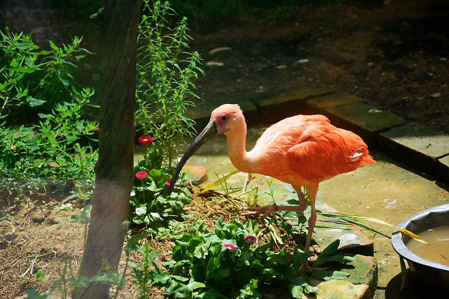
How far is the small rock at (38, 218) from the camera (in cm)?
334.4
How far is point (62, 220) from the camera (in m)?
3.324
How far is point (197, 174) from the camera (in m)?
4.188
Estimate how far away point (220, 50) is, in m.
7.602
